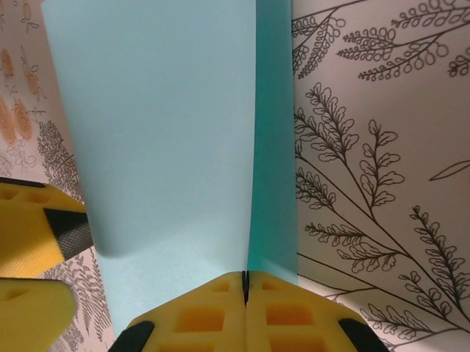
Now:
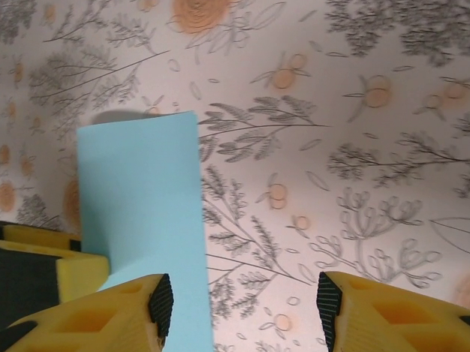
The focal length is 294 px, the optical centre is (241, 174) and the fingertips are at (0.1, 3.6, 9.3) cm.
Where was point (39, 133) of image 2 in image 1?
[34, 29]
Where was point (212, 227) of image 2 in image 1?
[313, 210]
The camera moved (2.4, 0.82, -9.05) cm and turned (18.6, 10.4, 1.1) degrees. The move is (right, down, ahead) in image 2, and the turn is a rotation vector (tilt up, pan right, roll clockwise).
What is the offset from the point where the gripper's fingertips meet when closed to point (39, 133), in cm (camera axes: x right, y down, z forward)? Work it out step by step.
In image 1: (34, 29)
Lens distortion: small
Without the rotation = (34, 29) rotated by (-18.6, -10.4, -1.1) degrees = (-32, 126)
Parallax in x = -32 − 39 = -71 px
Pixels from centre = -32 − 241 = -273 px
Depth = (focal length × move right − pixels from centre × move ahead) / parallax = (294 × 2.4 − (-273) × (-9.05)) / (-71) = (705.6 − 2470.65) / (-71) = -1765.05 / (-71) = 24.9 cm
Right of the camera ≈ -17.4 cm
Down from the camera ≈ -3.5 cm
Offset = (right, down, depth) − fingertips = (-17.4, -3.5, 24.9) − (0.1, 3.6, 9.3) = (-17.5, -7.1, 15.6) cm
Between the fingers? no
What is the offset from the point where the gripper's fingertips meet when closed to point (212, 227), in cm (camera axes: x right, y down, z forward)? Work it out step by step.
In image 1: (313, 210)
Lens distortion: small
Without the rotation = (313, 210) rotated by (-18.6, -10.4, -1.1) degrees = (264, 311)
Parallax in y = 311 − 227 = 84 px
Pixels from centre = 311 − 174 = 137 px
Depth = (focal length × move down − pixels from centre × move ahead) / parallax = (294 × 0.82 − 137 × (-9.05)) / 84 = (241.08 − (-1239.85)) / 84 = 1480.93 / 84 = 17.6 cm
Right of the camera = (x − centre x) × depth / focal length = (212 − 241) × 17.6 / 294 = -1.7 cm
Down from the camera = (y − centre y) × depth / focal length = (227 − 174) × 17.6 / 294 = 3.2 cm
Offset = (right, down, depth) − fingertips = (-1.7, 3.2, 17.6) − (0.1, 3.6, 9.3) = (-1.8, -0.4, 8.3) cm
Between the fingers? no
